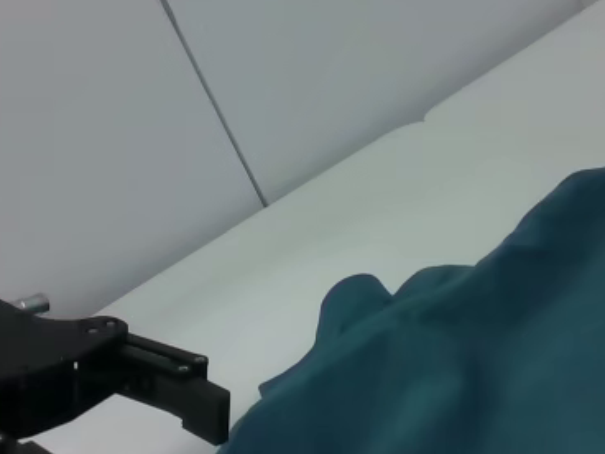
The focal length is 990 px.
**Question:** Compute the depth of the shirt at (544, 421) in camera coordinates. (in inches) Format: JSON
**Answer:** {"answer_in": 17}

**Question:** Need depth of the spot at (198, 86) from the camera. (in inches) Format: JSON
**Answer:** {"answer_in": 34}

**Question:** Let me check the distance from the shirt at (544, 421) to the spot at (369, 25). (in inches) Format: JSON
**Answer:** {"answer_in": 22}

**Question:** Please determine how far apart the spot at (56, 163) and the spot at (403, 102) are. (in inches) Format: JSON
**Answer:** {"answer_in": 13}

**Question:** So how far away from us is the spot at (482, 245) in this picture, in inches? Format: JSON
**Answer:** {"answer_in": 25}

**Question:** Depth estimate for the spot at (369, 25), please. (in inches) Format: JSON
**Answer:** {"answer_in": 36}

